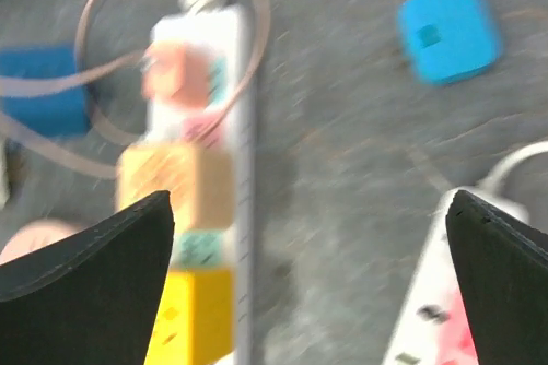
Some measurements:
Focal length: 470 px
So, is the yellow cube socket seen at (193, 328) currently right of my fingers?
No

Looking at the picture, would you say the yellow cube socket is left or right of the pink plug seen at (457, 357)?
Left

